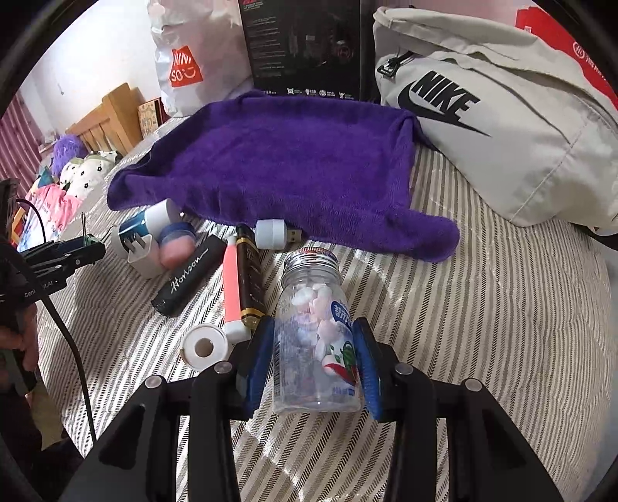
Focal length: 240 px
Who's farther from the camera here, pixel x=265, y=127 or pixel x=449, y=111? Pixel x=265, y=127.
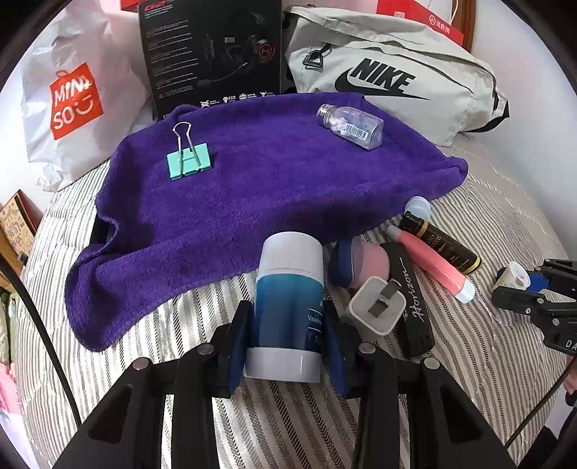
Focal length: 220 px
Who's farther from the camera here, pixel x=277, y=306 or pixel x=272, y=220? Pixel x=272, y=220.
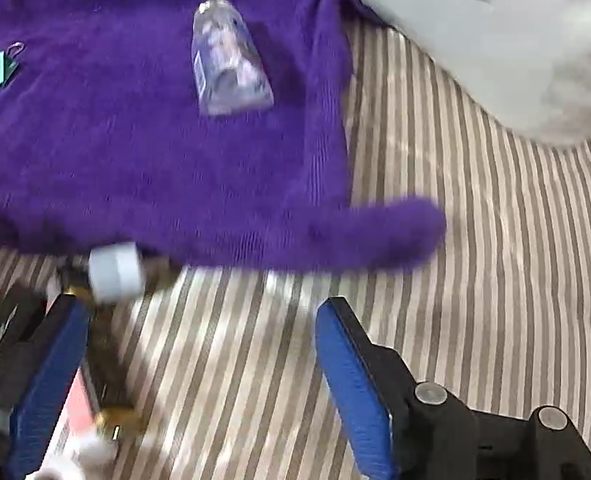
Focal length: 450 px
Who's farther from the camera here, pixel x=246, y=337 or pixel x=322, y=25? Pixel x=322, y=25.
